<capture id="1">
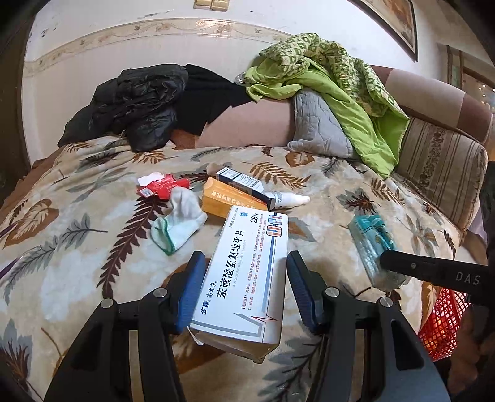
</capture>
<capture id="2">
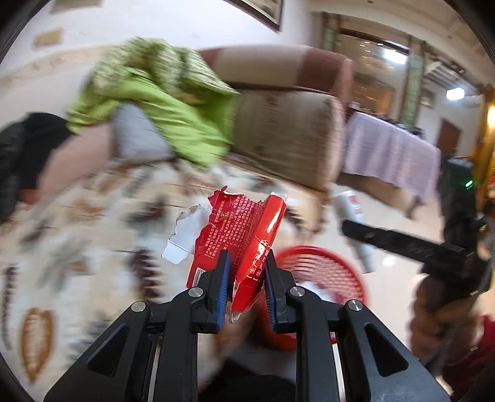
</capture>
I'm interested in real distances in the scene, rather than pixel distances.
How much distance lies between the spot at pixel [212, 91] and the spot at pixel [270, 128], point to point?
Estimated: 0.340 m.
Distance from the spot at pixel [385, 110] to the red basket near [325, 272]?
I'd say 3.980 m.
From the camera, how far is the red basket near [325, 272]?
I'd say 0.370 m.
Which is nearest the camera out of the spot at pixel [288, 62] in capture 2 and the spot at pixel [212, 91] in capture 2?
The spot at pixel [288, 62] in capture 2, by the look of it.
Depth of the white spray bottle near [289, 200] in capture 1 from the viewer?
0.334 m from the camera.
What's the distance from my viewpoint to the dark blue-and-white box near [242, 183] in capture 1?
0.322 m, roughly.
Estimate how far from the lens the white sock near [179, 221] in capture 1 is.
0.249 m.
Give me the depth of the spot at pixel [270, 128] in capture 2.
0.661 m.
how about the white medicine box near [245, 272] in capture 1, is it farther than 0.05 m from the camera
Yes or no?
Yes.
